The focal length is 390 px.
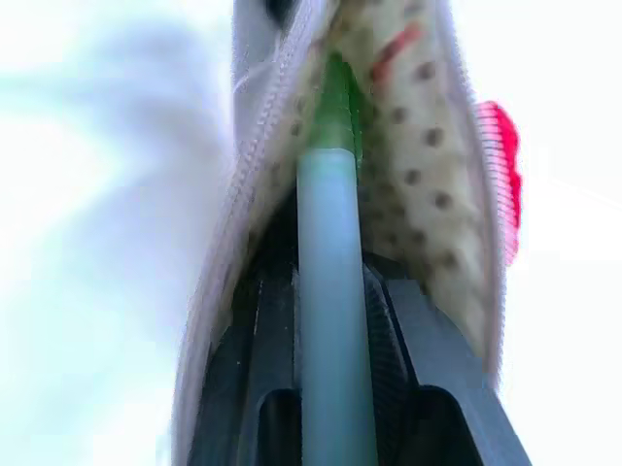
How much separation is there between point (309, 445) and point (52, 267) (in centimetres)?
12.8

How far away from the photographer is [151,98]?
0.19 m

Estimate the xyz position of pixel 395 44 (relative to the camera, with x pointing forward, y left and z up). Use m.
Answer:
(0.069, -0.016, 0.034)

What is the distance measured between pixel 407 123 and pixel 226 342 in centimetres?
5.2

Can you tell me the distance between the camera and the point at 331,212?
0.237 ft

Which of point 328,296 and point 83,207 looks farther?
point 83,207

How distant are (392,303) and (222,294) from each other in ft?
0.10

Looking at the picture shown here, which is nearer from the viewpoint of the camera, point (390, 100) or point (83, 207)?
point (390, 100)

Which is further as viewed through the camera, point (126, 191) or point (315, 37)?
point (126, 191)

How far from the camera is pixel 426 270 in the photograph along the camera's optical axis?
0.258 feet

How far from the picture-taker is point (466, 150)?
6.7 centimetres

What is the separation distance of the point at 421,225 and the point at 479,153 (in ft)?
0.06

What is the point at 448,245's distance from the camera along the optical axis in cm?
7.4

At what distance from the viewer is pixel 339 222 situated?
7.2cm

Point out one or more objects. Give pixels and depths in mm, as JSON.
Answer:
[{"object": "light green marker", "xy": [330, 292], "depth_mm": 67}]

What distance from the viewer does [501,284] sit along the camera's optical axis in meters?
0.07

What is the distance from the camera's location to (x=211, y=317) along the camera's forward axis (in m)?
0.06

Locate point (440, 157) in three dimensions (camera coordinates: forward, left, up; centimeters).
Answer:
(7.1, -2.5, 1.4)
